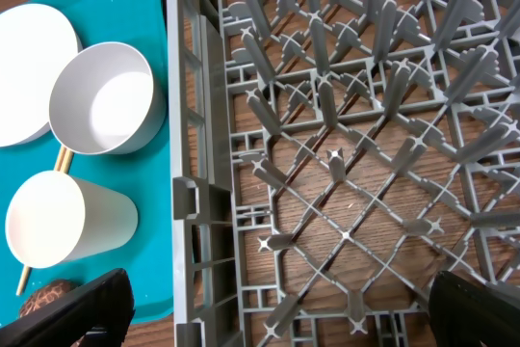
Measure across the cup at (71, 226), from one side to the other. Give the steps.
Physical span ≈ 7.4 cm
Edges: (57, 171), (80, 258)
Span in pixels = √((80 − 57)² + (258 − 171)²) = 90 px
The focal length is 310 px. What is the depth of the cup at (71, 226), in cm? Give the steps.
Distance from the camera = focal length × physical span ÷ span in pixels = 310 × 7.4 ÷ 90 = 25.5 cm
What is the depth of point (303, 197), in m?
0.29
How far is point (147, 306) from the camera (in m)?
0.30
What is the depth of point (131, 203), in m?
0.33
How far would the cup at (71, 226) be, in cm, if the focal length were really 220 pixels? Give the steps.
Distance from the camera = focal length × physical span ÷ span in pixels = 220 × 7.4 ÷ 90 = 18.1 cm
